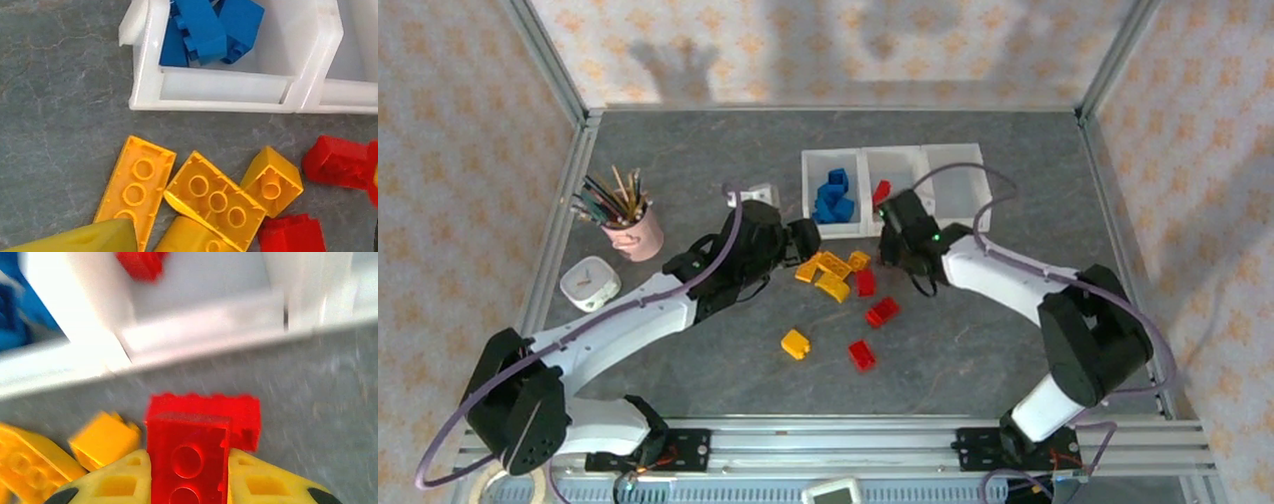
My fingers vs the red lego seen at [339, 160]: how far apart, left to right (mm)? 63 mm right
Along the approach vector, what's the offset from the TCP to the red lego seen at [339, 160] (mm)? 173 mm
